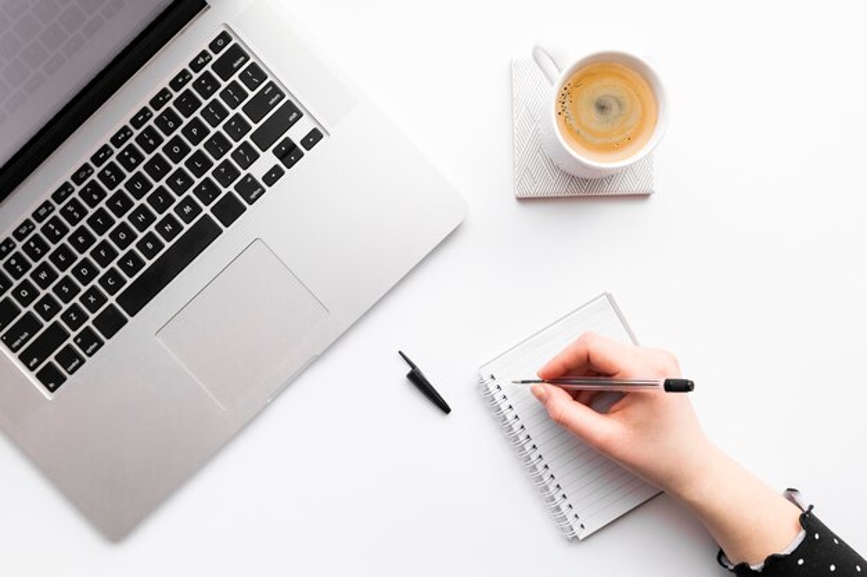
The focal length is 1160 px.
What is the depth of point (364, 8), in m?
0.862
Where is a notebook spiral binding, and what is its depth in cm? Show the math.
Pixel: (531, 457)
Endpoints: (484, 378), (576, 536)
Apparent size = √((576 − 484)² + (536 − 378)²) = 183 px
True size ≈ 13.6 cm
Depth = focal length × true size / apparent size = 1160 × 13.6 / 183 = 86.2 cm
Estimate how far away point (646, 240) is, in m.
0.868
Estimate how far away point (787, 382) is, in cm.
87.7
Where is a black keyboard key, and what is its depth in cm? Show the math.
Pixel: (168, 266)
Endpoints: (123, 309), (213, 222)
Apparent size = √((213 − 123)² + (309 − 222)²) = 125 px
True size ≈ 8.9 cm
Depth = focal length × true size / apparent size = 1160 × 8.9 / 125 = 82.6 cm
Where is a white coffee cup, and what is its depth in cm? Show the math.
Pixel: (550, 114)
Endpoints: (560, 166), (630, 54)
Apparent size = √((630 − 560)² + (166 − 54)²) = 132 px
True size ≈ 9.3 cm
Depth = focal length × true size / apparent size = 1160 × 9.3 / 132 = 81.7 cm
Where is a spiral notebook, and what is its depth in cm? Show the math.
Pixel: (551, 446)
Endpoints: (540, 332), (587, 534)
Apparent size = √((587 − 540)² + (534 − 332)²) = 207 px
True size ≈ 15.4 cm
Depth = focal length × true size / apparent size = 1160 × 15.4 / 207 = 86.3 cm
